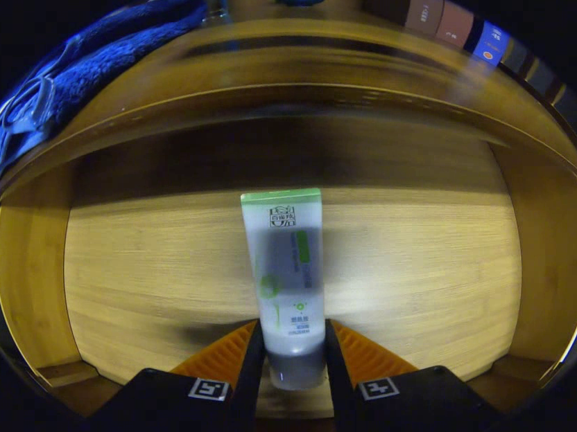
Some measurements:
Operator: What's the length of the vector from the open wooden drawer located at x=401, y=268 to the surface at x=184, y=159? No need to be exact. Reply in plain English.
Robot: About 19 cm apart.
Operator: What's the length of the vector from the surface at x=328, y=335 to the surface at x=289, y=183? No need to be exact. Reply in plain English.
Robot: About 12 cm apart.
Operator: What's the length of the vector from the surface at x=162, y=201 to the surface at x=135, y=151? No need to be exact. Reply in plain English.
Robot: About 7 cm apart.
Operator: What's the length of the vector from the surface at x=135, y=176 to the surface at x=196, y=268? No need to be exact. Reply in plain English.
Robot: About 11 cm apart.
